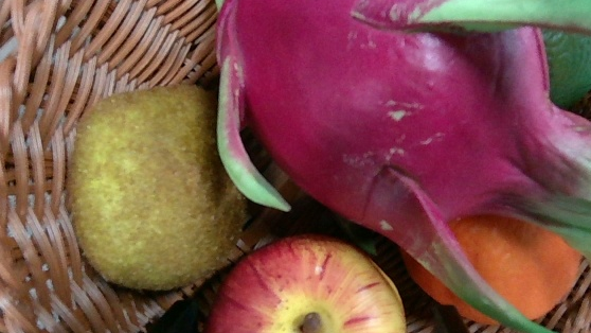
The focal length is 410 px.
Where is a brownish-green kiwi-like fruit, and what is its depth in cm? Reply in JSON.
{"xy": [159, 208], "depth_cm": 12.0}
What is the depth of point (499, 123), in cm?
10.7
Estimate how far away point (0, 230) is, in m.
0.109
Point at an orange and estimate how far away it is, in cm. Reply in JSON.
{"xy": [523, 259], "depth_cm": 15.1}
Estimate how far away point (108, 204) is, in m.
0.117
